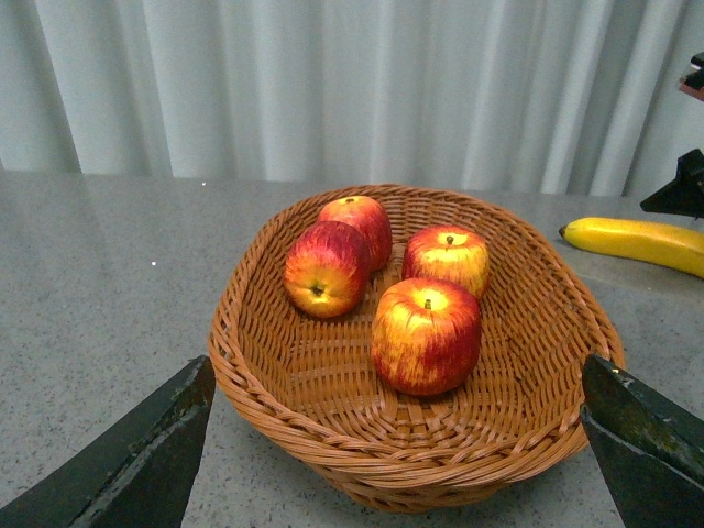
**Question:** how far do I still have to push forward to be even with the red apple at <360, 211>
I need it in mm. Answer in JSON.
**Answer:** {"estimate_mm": 274}

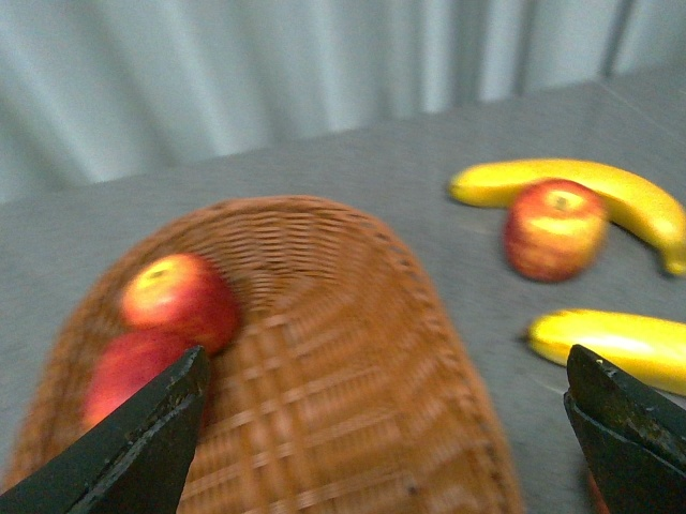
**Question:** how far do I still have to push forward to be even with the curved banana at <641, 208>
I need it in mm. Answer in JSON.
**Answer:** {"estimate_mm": 233}

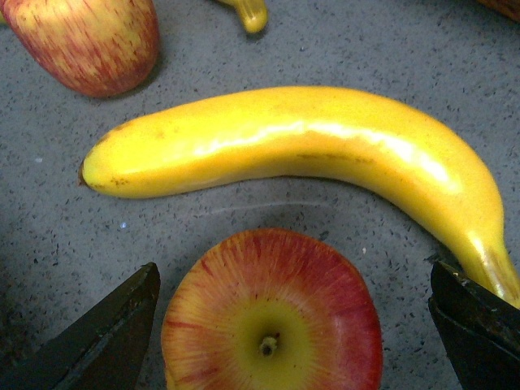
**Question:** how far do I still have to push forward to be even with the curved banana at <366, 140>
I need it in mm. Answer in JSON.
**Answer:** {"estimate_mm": 48}

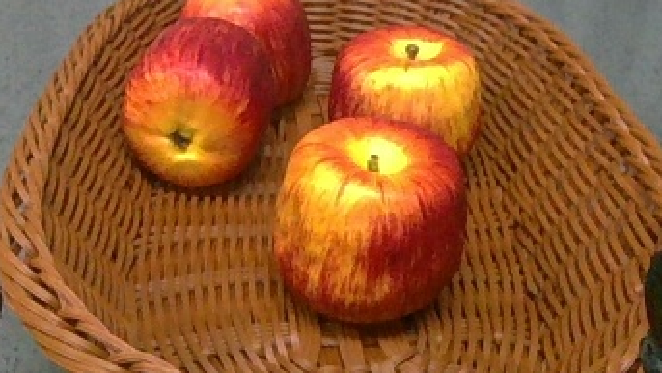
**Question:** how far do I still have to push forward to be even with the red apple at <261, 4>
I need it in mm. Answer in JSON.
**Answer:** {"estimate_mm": 275}

